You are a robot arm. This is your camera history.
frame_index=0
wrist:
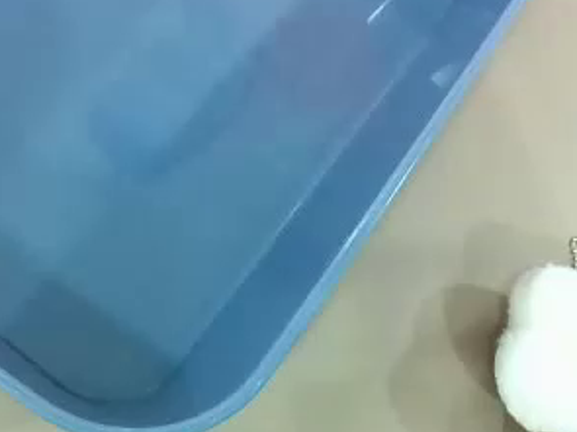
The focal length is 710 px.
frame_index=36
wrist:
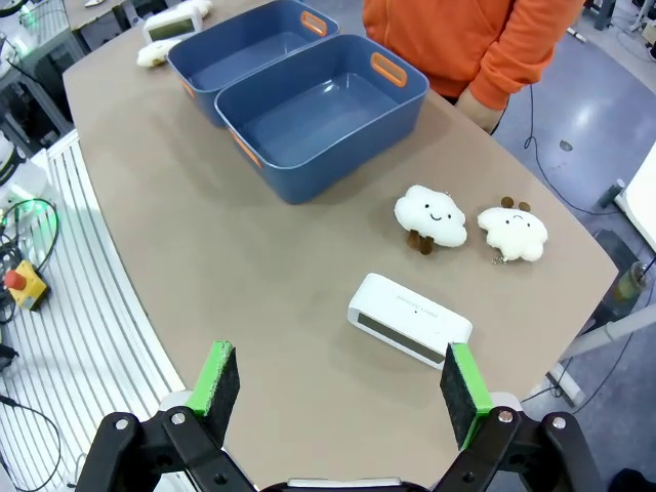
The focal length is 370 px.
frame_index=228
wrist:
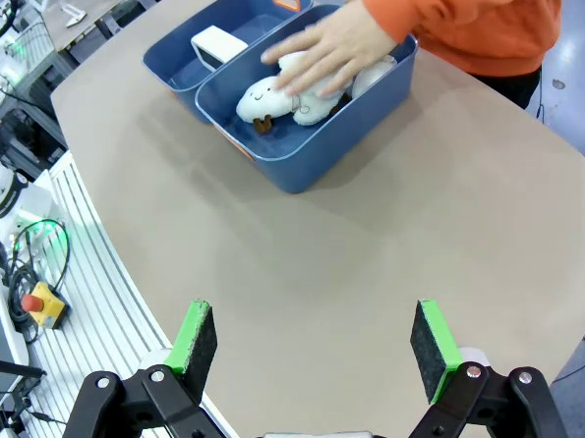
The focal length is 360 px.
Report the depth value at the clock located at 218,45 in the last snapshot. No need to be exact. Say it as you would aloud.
fifty-three centimetres

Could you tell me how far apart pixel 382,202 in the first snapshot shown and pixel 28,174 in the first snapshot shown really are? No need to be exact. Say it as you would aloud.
thirteen centimetres

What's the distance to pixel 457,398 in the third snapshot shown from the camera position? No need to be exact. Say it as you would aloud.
eight centimetres

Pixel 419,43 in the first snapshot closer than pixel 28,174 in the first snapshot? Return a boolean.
false

